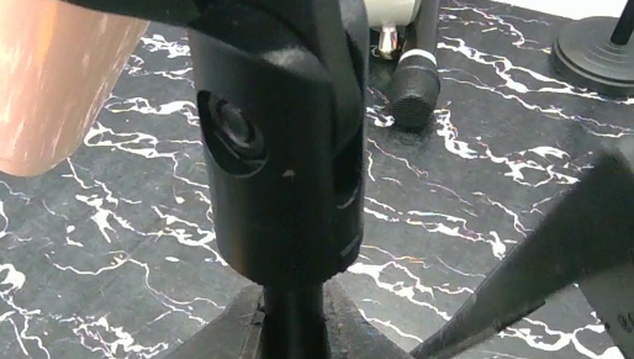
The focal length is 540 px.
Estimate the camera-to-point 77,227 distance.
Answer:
42.5 cm, roughly.
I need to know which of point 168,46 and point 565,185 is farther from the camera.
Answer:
It would be point 168,46.
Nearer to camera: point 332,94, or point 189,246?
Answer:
Point 332,94 is closest.
